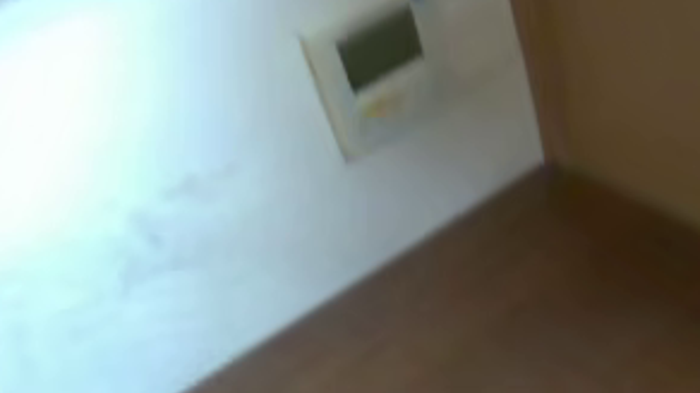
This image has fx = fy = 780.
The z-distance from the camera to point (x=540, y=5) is 30 inches.
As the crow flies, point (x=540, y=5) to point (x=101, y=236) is 18 inches.
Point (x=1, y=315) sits 25 inches from the camera.
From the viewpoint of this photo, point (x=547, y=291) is 28 inches away.
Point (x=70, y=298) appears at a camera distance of 26 inches.
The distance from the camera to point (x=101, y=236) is 25 inches.
